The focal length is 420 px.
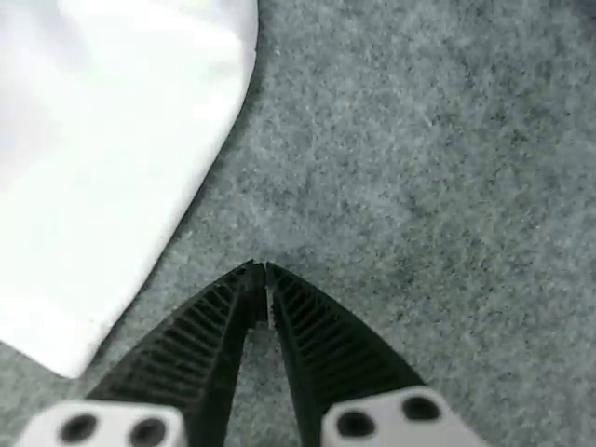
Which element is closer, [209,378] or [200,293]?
[209,378]

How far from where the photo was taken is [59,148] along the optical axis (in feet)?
0.380

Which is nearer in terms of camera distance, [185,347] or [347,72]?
[185,347]

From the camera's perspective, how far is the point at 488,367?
0.458 ft

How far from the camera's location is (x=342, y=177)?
127 mm

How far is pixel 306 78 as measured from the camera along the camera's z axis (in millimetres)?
122

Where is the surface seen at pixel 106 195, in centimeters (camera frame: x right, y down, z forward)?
(-5.2, -0.6, 11.9)

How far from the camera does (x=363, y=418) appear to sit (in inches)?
2.95

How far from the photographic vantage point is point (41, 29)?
11.2 centimetres

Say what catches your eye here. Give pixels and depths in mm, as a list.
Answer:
- tabletop [419, 140]: 129 mm
- white shirt [102, 140]: 117 mm

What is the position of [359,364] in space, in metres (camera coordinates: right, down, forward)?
(0.014, 0.031, 0.089)

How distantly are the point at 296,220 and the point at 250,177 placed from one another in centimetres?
1.9

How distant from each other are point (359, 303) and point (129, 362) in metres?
0.070

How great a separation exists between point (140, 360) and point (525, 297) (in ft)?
0.391

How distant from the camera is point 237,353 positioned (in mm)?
104

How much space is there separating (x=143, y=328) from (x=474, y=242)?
10.5 centimetres

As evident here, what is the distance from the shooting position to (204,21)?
0.382ft
